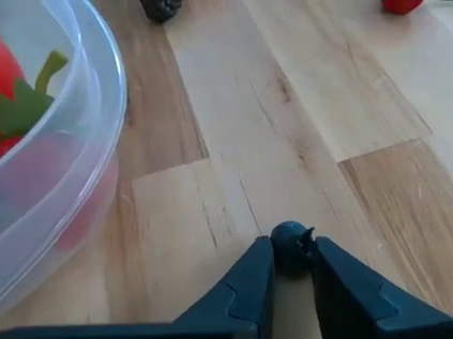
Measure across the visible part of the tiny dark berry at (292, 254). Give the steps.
True size ≈ 1.8 cm
Edges: (292, 221), (292, 278)
Size in pixels = 278 − 221 = 57 px
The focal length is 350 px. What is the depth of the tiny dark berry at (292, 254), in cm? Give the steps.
Distance from the camera = focal length × true size / size in pixels = 350 × 1.8 / 57 = 11.1 cm
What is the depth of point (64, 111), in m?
0.07
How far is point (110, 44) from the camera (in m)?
0.10
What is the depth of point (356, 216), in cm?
11.7
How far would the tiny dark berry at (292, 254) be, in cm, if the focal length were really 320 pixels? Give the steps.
Distance from the camera = focal length × true size / size in pixels = 320 × 1.8 / 57 = 10.1 cm
